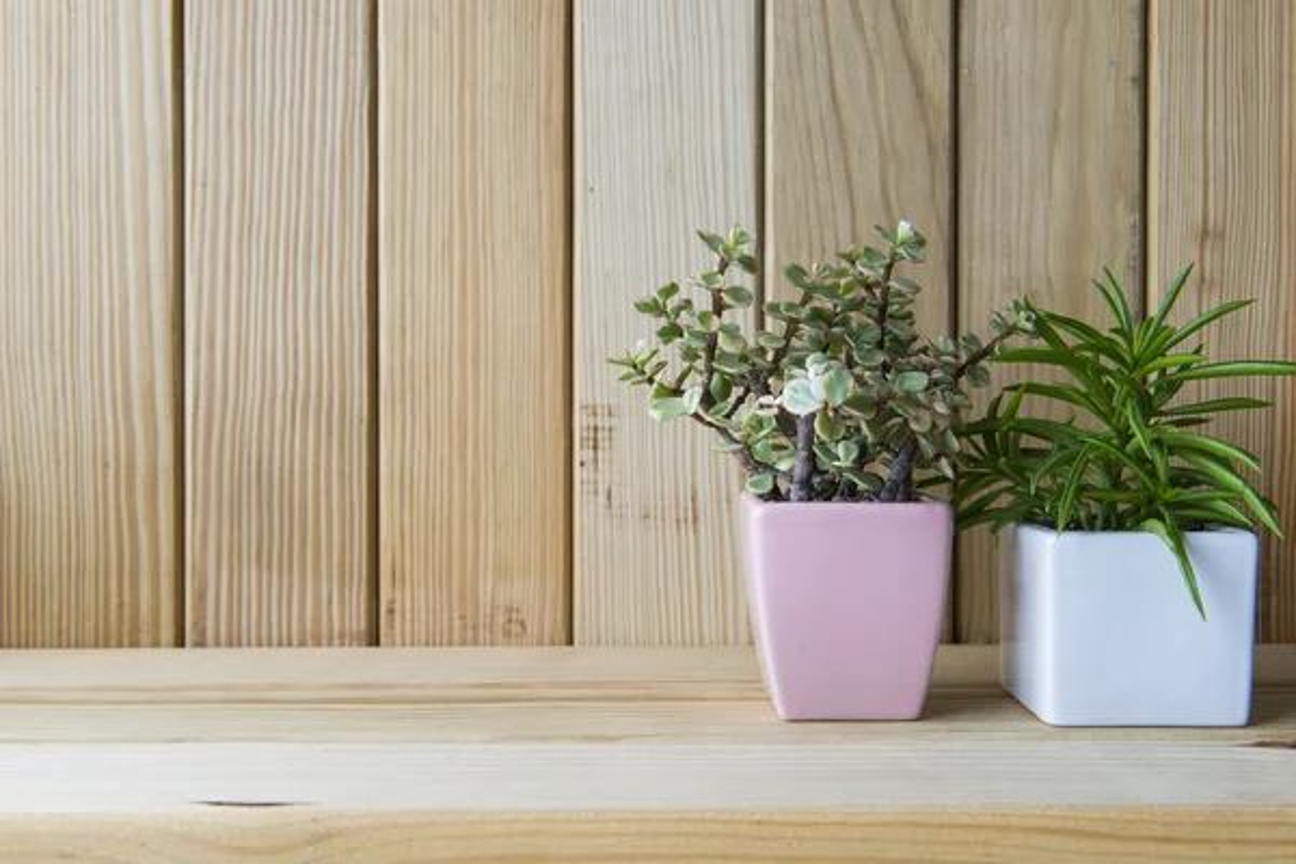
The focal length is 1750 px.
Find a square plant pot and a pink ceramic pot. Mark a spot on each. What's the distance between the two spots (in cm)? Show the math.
Square plant pot: pixel (1126, 627), depth ≈ 67.8 cm
Pink ceramic pot: pixel (847, 603), depth ≈ 67.9 cm
Difference across the image ≈ 10.8 cm
Depth difference = 67.9 - 67.8 = 0.1 cm
Distance = √(difference across the image² + depth difference²) = √(10.8² + 0.1²) = 10.8 cm
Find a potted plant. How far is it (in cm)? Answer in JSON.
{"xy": [828, 461], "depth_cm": 67.5}
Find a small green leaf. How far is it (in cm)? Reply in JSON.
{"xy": [1178, 551], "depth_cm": 66.9}
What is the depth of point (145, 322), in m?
0.796
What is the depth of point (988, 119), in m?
0.797
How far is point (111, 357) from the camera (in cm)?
79.6
